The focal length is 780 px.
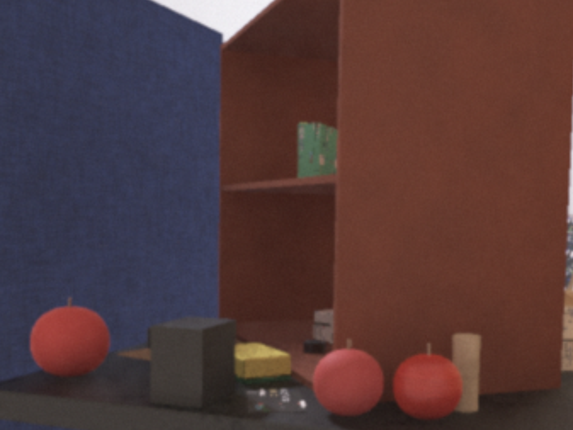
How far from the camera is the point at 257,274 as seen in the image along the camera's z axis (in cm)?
122.7

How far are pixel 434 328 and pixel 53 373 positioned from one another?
403mm

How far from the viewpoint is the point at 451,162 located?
0.758 meters

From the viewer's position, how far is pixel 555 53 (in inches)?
31.19

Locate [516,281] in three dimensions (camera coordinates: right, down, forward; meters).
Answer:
(0.237, 0.068, 0.783)

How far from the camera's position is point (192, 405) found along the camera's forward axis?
2.347 feet

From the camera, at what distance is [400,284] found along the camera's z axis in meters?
0.744

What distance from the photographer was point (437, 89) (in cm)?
75.3

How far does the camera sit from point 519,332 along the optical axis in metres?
0.785

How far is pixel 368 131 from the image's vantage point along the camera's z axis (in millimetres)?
732

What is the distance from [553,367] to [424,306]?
0.172 m

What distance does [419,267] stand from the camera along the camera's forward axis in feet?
2.459

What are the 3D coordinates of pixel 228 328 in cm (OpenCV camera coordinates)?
(-5.6, 11.2, 76.3)

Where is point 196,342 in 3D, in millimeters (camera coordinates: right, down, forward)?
(-82, 117, 714)
